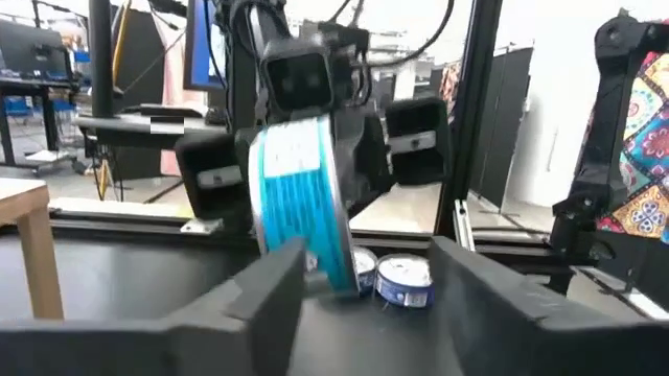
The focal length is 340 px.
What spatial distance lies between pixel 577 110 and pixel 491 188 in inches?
44.12

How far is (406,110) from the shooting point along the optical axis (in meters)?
0.23

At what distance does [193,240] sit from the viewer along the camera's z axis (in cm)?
55.4

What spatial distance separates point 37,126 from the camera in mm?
3803

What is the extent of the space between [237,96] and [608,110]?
0.60 metres

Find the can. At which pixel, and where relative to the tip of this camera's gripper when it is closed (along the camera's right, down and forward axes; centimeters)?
(303, 204), offset (-2.3, -1.4, 2.3)

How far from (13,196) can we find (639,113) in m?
2.86

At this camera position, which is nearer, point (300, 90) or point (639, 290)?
point (300, 90)

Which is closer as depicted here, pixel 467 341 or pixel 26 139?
pixel 467 341

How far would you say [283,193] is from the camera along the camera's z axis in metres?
0.13

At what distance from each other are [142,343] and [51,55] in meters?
4.62

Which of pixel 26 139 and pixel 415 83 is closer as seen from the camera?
pixel 26 139

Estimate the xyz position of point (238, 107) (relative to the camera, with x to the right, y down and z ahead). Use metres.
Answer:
(-0.147, -0.126, 0.505)

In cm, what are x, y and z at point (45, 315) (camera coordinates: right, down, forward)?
(-23.8, 10.2, 27.3)

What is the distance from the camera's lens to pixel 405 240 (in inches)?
24.21

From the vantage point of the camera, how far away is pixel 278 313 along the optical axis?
74 mm

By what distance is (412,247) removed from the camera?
23.20 inches

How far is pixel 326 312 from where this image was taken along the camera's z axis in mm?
407
